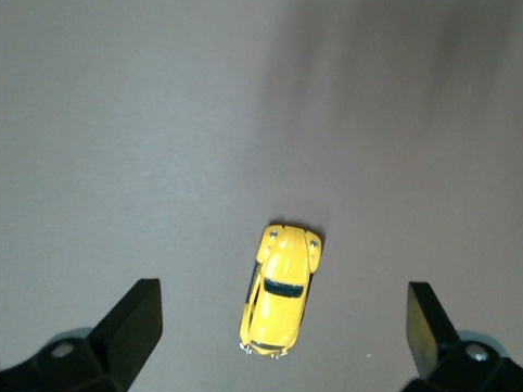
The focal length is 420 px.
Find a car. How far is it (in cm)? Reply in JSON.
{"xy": [280, 288], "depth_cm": 31.1}
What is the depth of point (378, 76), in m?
0.314
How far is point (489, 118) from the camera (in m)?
0.325
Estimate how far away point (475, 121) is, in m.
0.324
